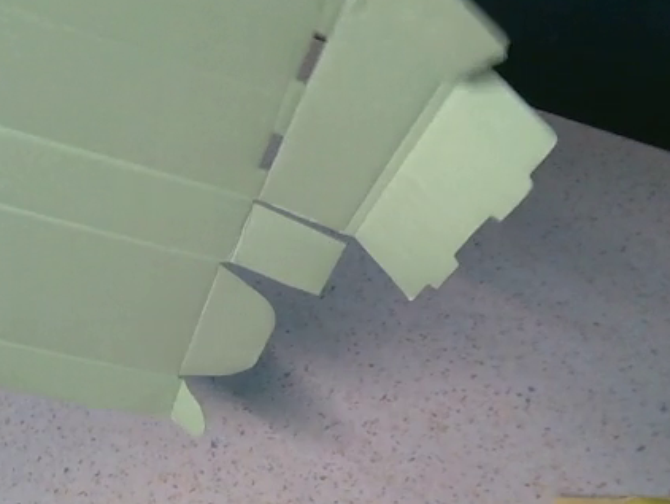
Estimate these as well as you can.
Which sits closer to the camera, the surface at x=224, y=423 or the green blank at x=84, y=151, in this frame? green blank at x=84, y=151
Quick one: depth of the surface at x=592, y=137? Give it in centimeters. 56.5
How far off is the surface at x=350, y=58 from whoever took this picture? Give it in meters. 0.216
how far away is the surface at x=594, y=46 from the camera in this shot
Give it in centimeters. 52.6
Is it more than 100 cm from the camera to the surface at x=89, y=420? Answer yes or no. No
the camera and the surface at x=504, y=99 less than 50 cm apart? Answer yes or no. Yes
